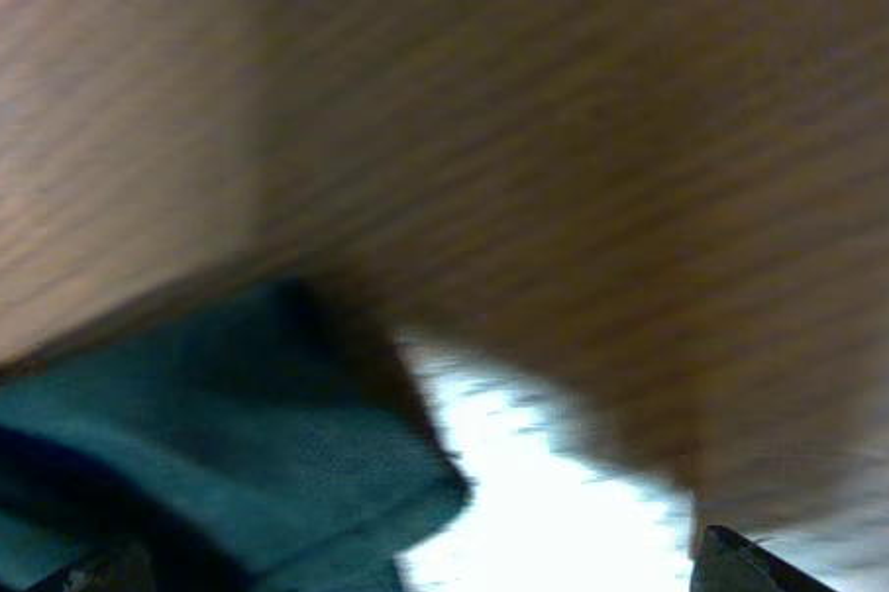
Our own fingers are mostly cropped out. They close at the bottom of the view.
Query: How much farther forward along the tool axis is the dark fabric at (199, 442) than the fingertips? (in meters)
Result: ~0.022 meters.
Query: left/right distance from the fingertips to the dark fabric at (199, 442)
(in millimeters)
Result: 38 millimeters left.
